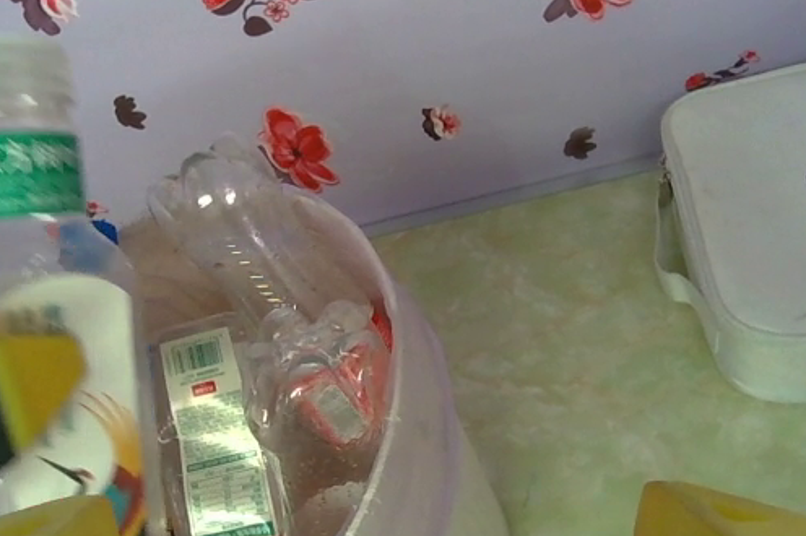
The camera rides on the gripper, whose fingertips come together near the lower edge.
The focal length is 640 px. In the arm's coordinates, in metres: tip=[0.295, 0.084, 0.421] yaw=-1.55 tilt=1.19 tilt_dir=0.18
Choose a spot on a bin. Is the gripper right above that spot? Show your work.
Bin: at (400, 371)
Where the gripper would land: below the image
Offset right in the image ~ -0.032 m
Offset up in the image ~ 0.097 m
Image right, in the arm's axes = (cos(yaw), sin(yaw)) = (cos(-1.55), sin(-1.55)) = (0.021, -1.000)
Image up, in the arm's axes = (-sin(yaw), cos(yaw)) = (1.000, 0.021)
Move = offset right * image right + offset up * image up = -0.032 * (0.021, -1.000) + 0.097 * (1.000, 0.021) = (0.096, 0.034) m
New position = tip + move = (0.295, 0.084) + (0.096, 0.034) = (0.391, 0.118) m
Length of the move = sqrt(0.096**2 + 0.034**2) = 0.102 m
Lined up (within 0.02 m)? 0.102 >= 0.02, so no
